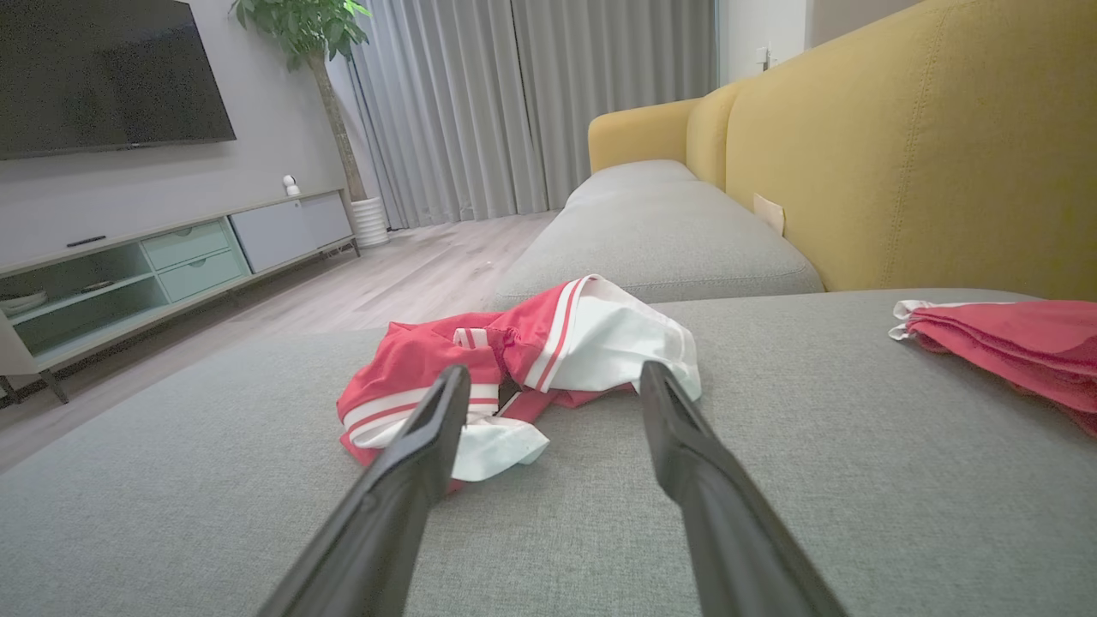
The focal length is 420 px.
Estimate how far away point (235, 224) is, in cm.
214.2
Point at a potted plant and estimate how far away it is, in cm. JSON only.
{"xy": [314, 28], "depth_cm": 281.4}
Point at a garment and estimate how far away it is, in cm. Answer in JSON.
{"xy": [569, 344], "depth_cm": 27.4}
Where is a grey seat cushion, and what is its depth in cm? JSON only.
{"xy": [923, 472], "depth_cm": 21.3}
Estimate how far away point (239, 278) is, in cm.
217.9
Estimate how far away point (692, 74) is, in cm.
322.1
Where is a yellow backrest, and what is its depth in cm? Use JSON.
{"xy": [912, 135], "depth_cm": 48.0}
